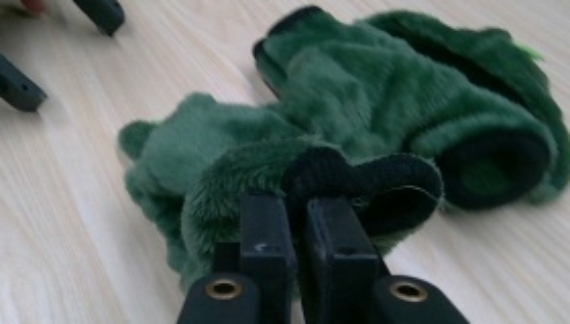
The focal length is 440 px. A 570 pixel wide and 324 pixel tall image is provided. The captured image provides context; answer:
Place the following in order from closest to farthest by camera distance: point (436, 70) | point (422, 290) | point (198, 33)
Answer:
point (422, 290) < point (436, 70) < point (198, 33)

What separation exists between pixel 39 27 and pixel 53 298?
207 mm

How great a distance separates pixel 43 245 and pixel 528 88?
0.817 ft

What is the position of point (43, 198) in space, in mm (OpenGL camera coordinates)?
(-122, -18, -212)

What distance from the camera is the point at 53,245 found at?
0.197 metres

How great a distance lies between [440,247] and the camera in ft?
0.715

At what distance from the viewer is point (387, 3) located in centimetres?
34.9

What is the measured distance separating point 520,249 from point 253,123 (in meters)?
0.146

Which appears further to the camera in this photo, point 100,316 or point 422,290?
point 100,316

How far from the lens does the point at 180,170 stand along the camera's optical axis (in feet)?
0.514

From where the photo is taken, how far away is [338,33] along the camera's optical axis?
0.801 ft

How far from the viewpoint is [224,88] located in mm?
275

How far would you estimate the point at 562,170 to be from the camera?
0.234 m

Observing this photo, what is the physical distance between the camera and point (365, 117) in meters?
0.211

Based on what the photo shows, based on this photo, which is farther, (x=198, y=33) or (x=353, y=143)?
(x=198, y=33)

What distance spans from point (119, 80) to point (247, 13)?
110 millimetres

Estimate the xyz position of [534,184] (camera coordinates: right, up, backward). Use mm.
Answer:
(111, -10, -208)

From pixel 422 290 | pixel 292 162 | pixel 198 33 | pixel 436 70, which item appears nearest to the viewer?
pixel 422 290

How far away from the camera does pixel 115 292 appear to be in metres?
0.186

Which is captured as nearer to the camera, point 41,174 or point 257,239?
point 257,239

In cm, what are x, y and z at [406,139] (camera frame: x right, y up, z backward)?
(5.6, 1.0, -21.2)

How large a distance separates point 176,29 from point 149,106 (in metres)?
0.078

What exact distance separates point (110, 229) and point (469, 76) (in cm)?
20.2
